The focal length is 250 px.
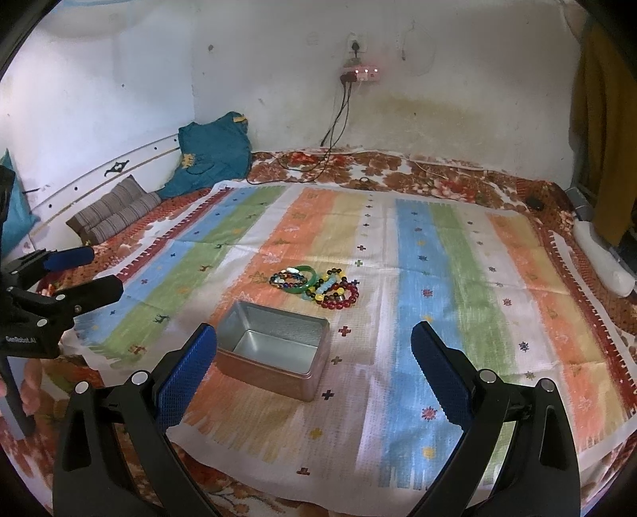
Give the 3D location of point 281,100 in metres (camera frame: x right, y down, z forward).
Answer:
(-0.183, -0.793, 1.020)

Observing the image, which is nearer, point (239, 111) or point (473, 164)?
point (473, 164)

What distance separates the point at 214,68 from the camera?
3.201ft

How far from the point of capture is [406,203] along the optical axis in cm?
75.3

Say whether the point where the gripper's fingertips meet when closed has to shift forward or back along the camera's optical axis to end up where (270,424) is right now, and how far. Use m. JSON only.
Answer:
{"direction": "forward", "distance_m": 0.114}

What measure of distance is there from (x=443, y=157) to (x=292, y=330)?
103.5cm

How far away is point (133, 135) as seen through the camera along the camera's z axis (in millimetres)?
816

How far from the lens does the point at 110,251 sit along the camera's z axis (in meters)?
0.562

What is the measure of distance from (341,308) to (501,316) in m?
0.315

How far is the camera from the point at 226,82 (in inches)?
40.08

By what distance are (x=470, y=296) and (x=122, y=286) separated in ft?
1.710

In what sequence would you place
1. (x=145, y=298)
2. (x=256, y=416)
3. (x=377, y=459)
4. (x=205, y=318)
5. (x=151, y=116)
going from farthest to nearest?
(x=151, y=116) → (x=145, y=298) → (x=205, y=318) → (x=256, y=416) → (x=377, y=459)

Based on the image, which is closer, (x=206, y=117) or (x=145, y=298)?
(x=145, y=298)

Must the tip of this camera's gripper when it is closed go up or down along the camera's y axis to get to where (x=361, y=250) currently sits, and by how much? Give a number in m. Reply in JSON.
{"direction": "up", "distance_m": 0.058}

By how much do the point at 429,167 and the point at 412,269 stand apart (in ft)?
2.172

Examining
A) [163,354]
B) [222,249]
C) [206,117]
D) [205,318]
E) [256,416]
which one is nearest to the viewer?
[256,416]

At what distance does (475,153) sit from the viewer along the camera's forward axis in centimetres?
87.4

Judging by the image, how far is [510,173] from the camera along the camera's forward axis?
0.843 meters

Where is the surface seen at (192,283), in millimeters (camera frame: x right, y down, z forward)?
(-265, 48, 468)

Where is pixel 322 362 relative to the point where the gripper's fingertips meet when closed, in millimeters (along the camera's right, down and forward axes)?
(4, 97, 170)

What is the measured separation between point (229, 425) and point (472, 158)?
4.093 feet

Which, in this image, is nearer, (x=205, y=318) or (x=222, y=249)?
(x=205, y=318)

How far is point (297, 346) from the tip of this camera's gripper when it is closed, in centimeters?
23.9

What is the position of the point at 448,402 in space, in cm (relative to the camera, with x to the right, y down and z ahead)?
(4.8, 5.3, 7.0)

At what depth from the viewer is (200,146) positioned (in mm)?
1057

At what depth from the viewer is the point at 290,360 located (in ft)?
1.082

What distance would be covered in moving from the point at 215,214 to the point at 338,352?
60.7 cm
